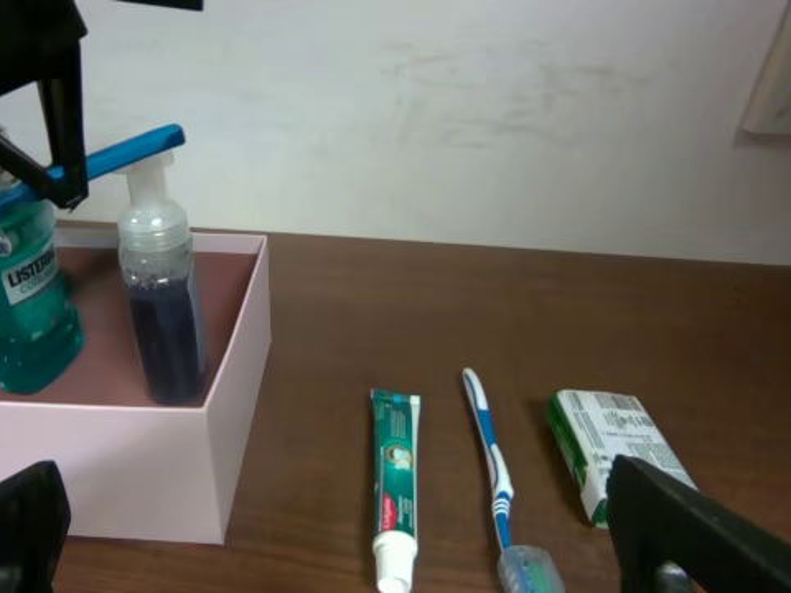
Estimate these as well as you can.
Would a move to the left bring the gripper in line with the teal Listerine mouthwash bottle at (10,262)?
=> Yes
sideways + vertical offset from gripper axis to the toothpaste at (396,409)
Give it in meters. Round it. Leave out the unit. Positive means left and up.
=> (-0.05, -0.14)
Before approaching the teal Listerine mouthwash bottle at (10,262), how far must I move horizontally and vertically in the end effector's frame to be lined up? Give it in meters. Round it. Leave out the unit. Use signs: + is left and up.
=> (0.20, -0.05)
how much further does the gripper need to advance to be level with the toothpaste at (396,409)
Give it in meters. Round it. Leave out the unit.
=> 0.22
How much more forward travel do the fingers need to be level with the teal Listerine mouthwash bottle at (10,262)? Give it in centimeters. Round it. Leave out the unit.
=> 23
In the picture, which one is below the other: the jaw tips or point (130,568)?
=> Point (130,568)
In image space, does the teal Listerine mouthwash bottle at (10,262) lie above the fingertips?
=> Yes
